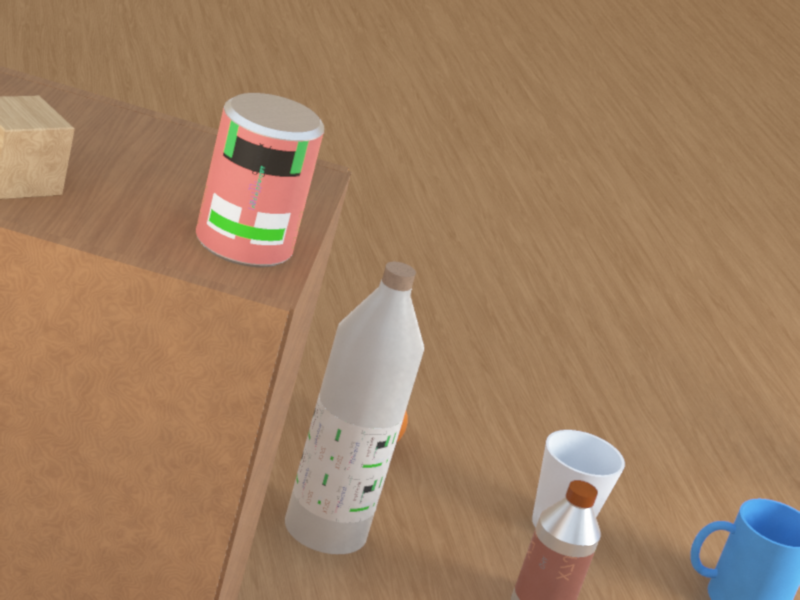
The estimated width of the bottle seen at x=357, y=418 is 0.09 m.
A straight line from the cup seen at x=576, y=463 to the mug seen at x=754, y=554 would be 0.23 m long.
